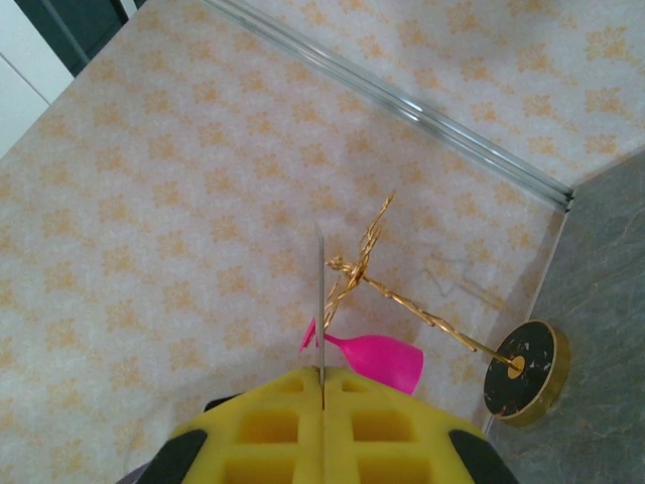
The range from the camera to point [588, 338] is 49.6 cm.
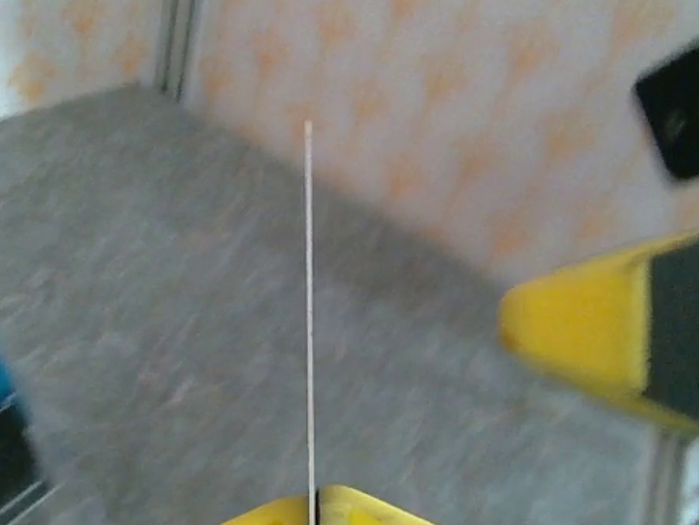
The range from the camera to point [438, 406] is 50.3 cm.
